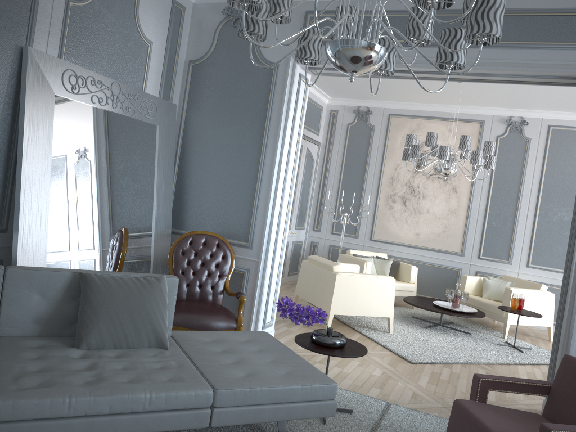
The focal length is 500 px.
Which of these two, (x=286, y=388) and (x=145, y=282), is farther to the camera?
(x=145, y=282)

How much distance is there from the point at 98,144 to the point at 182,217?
1.03 metres

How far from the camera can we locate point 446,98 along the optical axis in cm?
646

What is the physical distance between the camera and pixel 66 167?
304 cm

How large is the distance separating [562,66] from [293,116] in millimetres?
1837

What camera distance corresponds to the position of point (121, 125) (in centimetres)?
348

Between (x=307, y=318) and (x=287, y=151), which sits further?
(x=287, y=151)

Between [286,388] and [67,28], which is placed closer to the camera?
[286,388]

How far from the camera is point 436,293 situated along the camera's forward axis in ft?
22.3

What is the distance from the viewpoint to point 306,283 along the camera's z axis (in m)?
5.15

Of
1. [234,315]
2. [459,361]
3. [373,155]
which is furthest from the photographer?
[373,155]

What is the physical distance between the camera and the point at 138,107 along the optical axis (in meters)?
3.61

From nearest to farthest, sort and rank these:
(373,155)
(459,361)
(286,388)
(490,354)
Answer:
(286,388)
(459,361)
(490,354)
(373,155)

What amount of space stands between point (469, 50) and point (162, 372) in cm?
273

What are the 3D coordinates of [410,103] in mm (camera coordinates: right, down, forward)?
(1718, -1454, 6970)

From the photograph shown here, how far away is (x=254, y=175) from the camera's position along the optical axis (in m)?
3.87

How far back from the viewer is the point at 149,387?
1.92m

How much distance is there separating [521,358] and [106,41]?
14.5 ft

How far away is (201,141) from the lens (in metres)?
4.06

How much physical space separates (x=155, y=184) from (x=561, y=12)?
9.86 feet

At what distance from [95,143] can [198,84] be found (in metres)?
1.15

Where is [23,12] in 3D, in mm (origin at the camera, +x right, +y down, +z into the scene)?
(-1461, -1074, 2753)

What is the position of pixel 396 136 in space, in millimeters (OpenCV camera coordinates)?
(1542, -1010, 7105)
